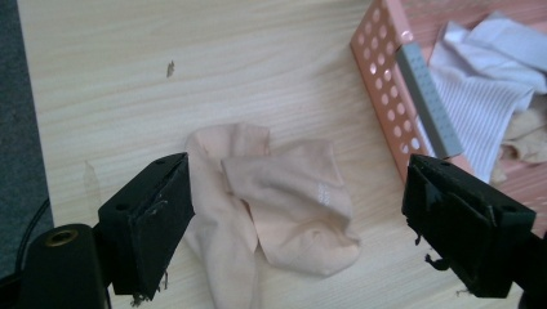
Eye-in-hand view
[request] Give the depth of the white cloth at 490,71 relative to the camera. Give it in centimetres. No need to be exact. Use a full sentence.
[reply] The distance between the lens and the white cloth at 490,71 is 24 centimetres.
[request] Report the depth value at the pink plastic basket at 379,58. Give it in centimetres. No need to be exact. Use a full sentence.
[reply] Seen from the camera, the pink plastic basket at 379,58 lies at a depth of 23 centimetres.
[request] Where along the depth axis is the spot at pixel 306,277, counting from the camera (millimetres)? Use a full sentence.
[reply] Measured from the camera, the spot at pixel 306,277 is 225 millimetres away.
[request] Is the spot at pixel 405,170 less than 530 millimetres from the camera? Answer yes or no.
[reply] Yes
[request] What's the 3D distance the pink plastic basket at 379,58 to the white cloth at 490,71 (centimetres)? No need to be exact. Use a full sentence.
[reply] The distance of the pink plastic basket at 379,58 from the white cloth at 490,71 is about 10 centimetres.
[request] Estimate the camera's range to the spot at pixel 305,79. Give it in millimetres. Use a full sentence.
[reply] The camera sees the spot at pixel 305,79 at a depth of 262 millimetres.
